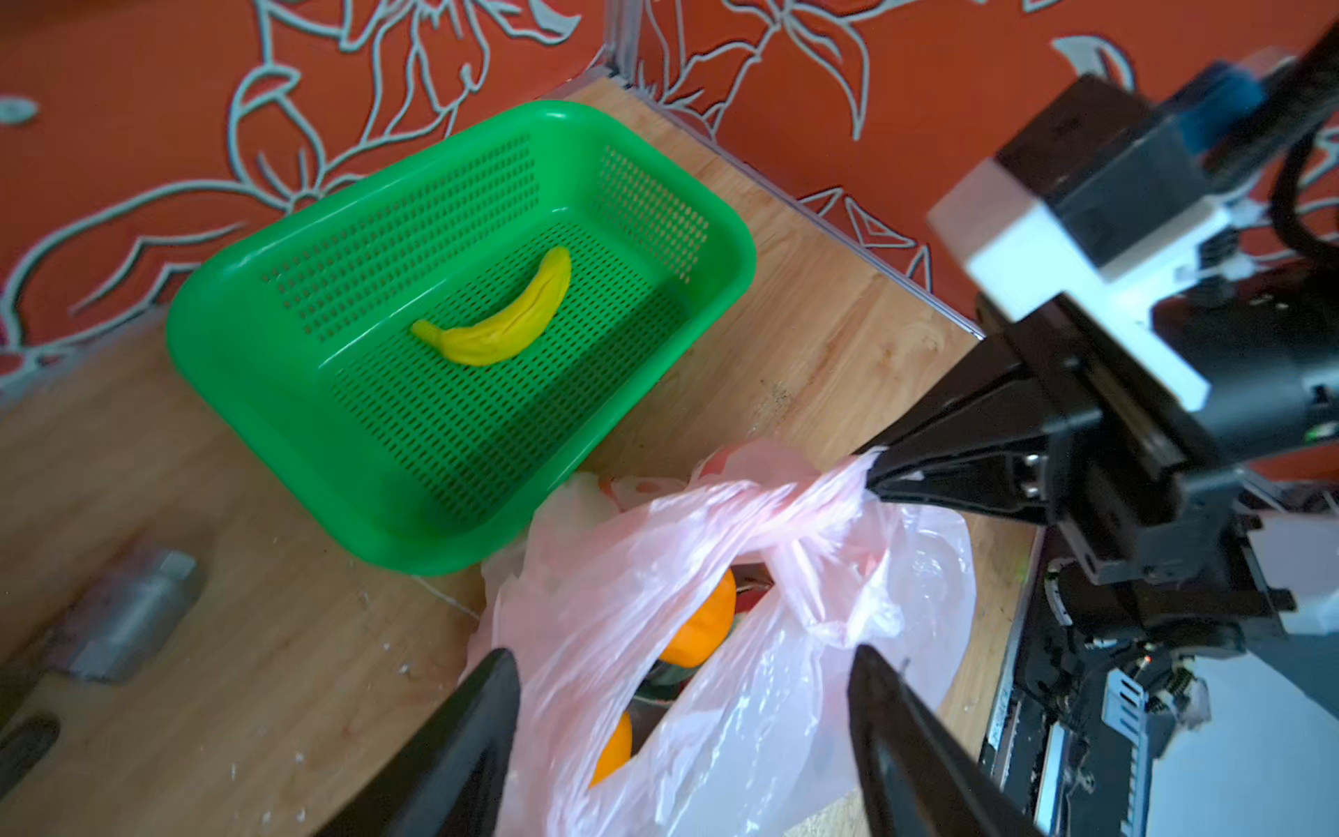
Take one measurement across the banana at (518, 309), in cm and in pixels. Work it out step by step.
Physical size ≈ 12.8 cm
Edges: (440, 352), (569, 283)
Apparent size = √((569 - 440)² + (352 - 283)²) = 146 px
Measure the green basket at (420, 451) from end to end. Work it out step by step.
Physical size ≈ 37.8 cm
Edges: (278, 475), (639, 139)
Apparent size = √((639 - 278)² + (475 - 139)²) = 493 px
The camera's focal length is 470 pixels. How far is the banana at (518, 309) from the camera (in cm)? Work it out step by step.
Depth = focal length · physical size / apparent size = 470 · 12.8 / 146 = 41.2 cm
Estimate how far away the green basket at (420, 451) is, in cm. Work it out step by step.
Depth = focal length · physical size / apparent size = 470 · 37.8 / 493 = 36.0 cm
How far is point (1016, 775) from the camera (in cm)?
36.5
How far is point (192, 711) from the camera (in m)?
0.277
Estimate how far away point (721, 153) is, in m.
0.632
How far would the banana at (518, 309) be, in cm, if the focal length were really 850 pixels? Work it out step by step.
Depth = focal length · physical size / apparent size = 850 · 12.8 / 146 = 74.5 cm
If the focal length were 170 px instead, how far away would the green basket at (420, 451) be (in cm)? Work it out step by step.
Depth = focal length · physical size / apparent size = 170 · 37.8 / 493 = 13.0 cm
